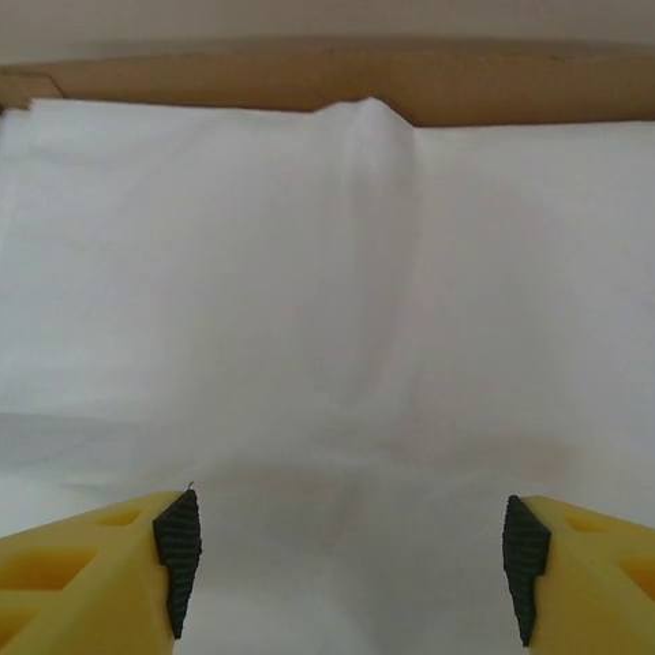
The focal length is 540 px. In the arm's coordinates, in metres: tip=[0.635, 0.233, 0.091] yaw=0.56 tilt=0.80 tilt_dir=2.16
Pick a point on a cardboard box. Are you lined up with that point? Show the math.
Cardboard box: pixel (360, 81)
Where the gripper would land if it went straight down: (353, 518)
Error right in the picture ≈ 0.002 m
Error up in the picture ≈ 0.113 m
Picture right, in the arm's axes = (cos(yaw), sin(yaw)) = (cos(0.56), sin(0.56)) = (0.847, 0.531)
Picture up, in the arm's axes = (-sin(yaw), cos(yaw)) = (-0.531, 0.847)
Move = error right × picture right + error up × picture up = 0.002 × (0.847, 0.531) + 0.113 × (-0.531, 0.847) = (-0.058, 0.097) m
Target = tip + move = (0.635, 0.233) + (-0.058, 0.097) = (0.577, 0.330) m
Length of the move = √((-0.058)² + 0.097²) = 0.113 m
Lined up (within 0.02 m)? 0.113 ≥ 0.02, so no
